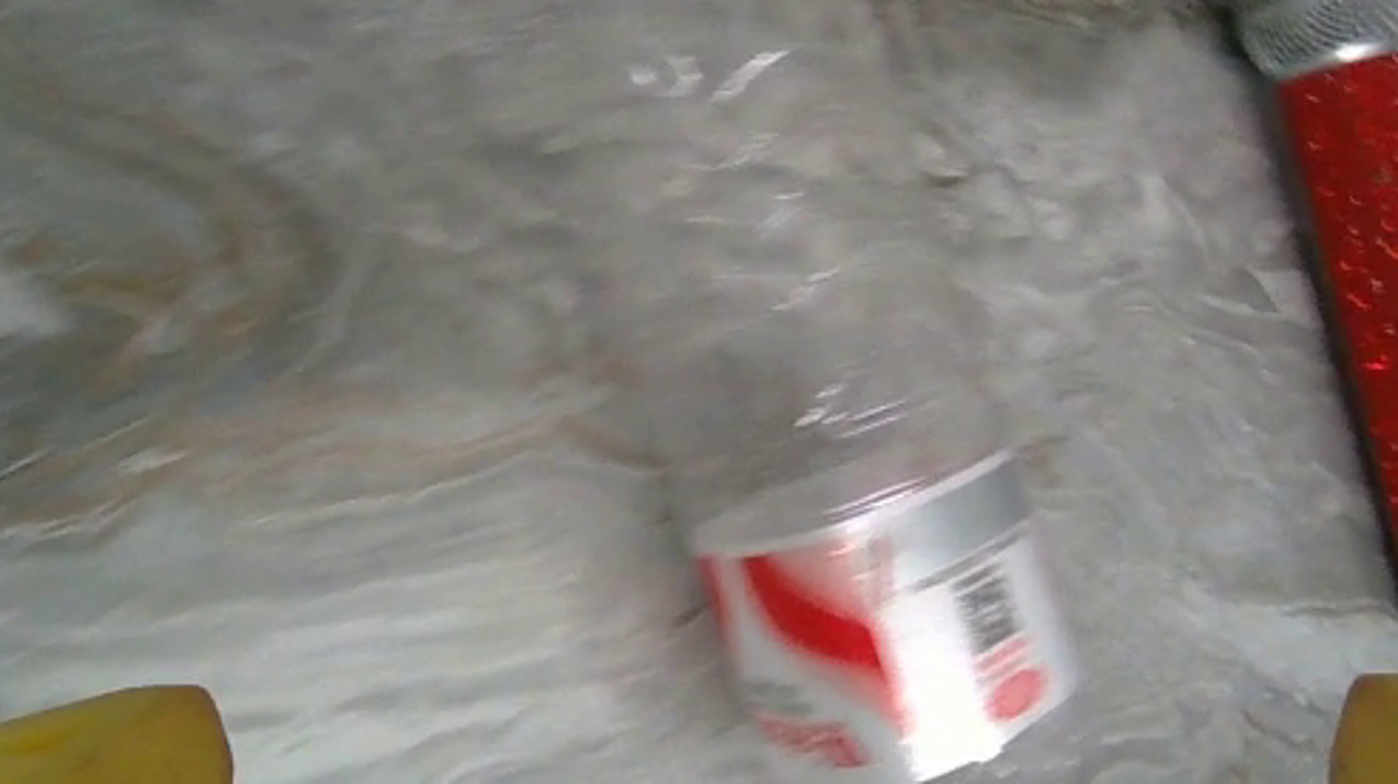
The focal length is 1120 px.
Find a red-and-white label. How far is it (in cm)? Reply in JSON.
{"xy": [879, 680], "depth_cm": 19.4}
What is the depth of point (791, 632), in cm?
20.1
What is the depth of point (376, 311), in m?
0.220
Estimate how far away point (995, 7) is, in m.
0.325
